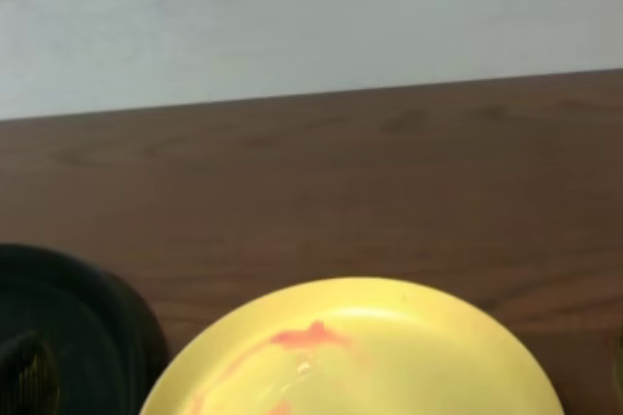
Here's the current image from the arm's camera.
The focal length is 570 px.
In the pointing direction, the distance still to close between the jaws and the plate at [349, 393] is 0.138 m.
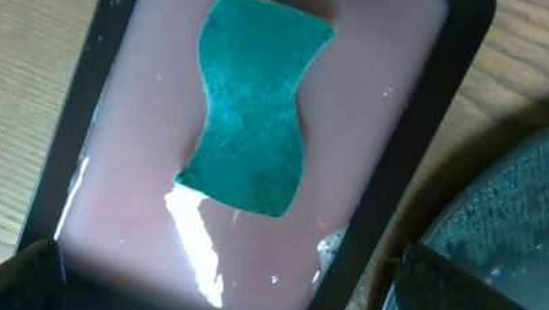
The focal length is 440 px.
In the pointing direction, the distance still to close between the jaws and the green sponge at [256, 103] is 0.145 m.
